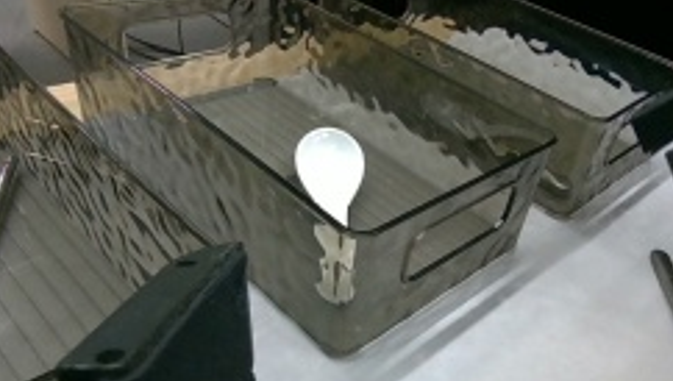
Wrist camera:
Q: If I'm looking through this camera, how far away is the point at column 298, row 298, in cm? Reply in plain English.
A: Seen from the camera, the point at column 298, row 298 lies at a depth of 27.9 centimeters.
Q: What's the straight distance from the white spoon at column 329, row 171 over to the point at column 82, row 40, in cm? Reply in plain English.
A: The distance of the white spoon at column 329, row 171 from the point at column 82, row 40 is about 15.7 centimeters.
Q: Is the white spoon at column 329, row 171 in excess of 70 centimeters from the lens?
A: nope
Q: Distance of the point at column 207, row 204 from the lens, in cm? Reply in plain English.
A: The point at column 207, row 204 appears at a camera distance of 31.9 centimeters.
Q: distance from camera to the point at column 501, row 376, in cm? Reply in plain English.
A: In this image, the depth of the point at column 501, row 376 is roughly 27.4 centimeters.
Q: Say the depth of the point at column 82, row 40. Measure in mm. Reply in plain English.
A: The estimated depth of the point at column 82, row 40 from the camera is 370 millimeters.
